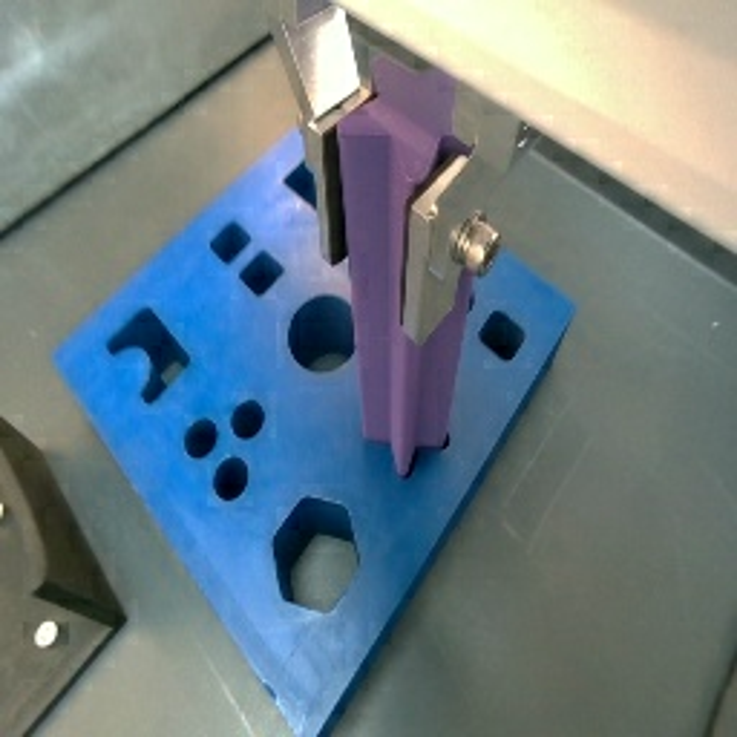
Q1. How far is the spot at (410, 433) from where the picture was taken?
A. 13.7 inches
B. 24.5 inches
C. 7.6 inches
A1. C.

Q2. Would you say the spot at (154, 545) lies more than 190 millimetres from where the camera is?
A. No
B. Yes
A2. B.

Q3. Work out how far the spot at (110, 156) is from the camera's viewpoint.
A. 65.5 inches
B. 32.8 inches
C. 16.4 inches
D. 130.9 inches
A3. C.

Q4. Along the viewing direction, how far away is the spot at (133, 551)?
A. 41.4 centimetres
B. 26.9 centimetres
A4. B.

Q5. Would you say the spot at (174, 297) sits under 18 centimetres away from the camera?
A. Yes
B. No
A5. B.

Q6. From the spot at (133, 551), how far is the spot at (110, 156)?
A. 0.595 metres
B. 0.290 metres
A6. B.

